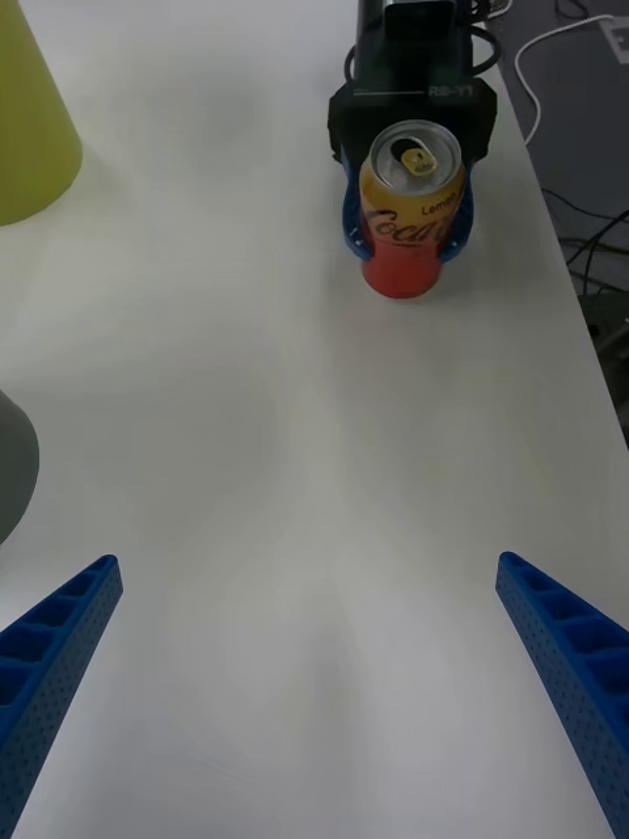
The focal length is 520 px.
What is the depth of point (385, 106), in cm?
28.6
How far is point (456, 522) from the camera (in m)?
0.336
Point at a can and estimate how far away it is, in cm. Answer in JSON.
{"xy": [412, 216], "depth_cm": 29.6}
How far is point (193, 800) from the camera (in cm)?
29.5
